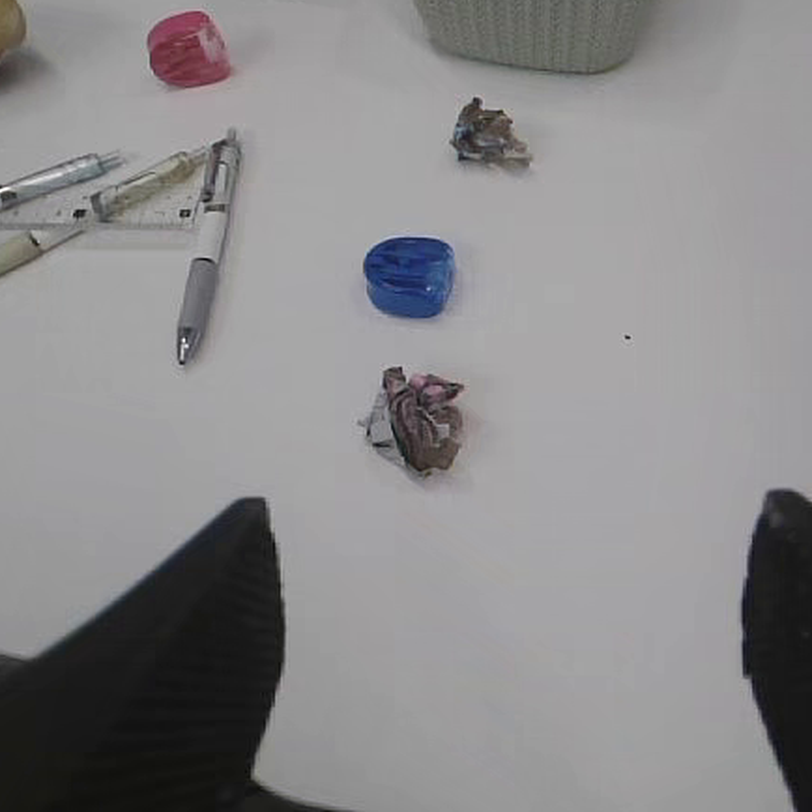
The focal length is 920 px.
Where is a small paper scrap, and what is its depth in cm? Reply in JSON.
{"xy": [483, 137], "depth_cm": 46.8}
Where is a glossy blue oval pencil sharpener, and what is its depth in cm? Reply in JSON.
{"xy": [408, 270], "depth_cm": 42.0}
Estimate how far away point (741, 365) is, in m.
0.408
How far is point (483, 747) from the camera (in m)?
0.314
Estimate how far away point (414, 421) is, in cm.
36.0
